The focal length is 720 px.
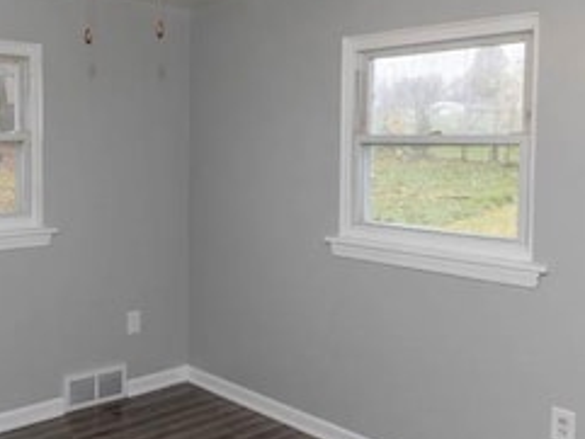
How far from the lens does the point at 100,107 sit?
159 inches

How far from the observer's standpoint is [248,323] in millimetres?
4277

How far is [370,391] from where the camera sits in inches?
145

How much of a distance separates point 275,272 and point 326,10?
146 centimetres

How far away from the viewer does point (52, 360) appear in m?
3.96

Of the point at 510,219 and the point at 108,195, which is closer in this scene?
the point at 510,219

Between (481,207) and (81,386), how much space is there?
240 centimetres

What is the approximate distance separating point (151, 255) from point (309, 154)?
4.08ft

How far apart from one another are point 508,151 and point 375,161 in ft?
2.40

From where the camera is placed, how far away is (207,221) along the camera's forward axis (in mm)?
4465

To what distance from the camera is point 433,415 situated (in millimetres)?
3457

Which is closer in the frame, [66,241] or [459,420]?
[459,420]

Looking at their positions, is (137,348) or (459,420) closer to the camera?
(459,420)

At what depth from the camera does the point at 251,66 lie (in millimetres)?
4099

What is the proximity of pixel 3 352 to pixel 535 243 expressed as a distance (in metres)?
2.67

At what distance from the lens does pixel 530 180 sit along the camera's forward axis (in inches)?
122

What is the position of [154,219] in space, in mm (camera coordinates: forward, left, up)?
(4406, 869, 5)

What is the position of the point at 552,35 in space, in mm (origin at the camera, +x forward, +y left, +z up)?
(2939, -1006, 734)

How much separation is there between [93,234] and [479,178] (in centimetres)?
214

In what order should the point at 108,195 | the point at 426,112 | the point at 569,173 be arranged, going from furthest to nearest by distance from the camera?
1. the point at 108,195
2. the point at 426,112
3. the point at 569,173

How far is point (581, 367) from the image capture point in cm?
298

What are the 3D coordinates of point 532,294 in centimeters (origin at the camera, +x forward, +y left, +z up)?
(309, -95, -29)

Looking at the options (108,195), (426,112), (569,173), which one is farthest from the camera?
(108,195)
